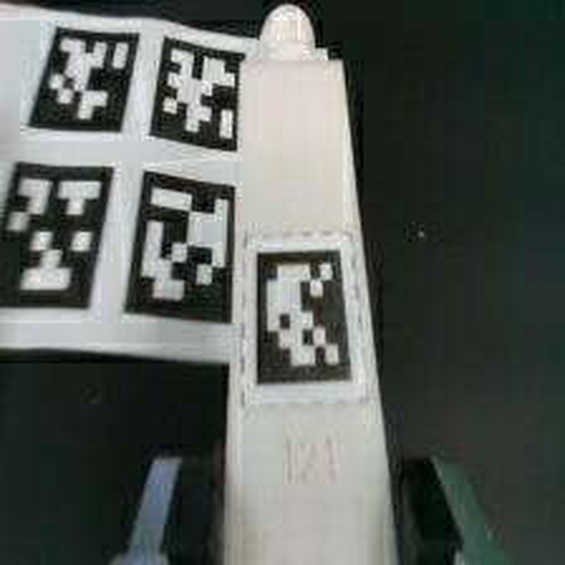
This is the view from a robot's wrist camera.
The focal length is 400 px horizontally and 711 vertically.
Does the square tag located at 87,74 measure less than 2 cm from side to side? Answer yes or no.

no

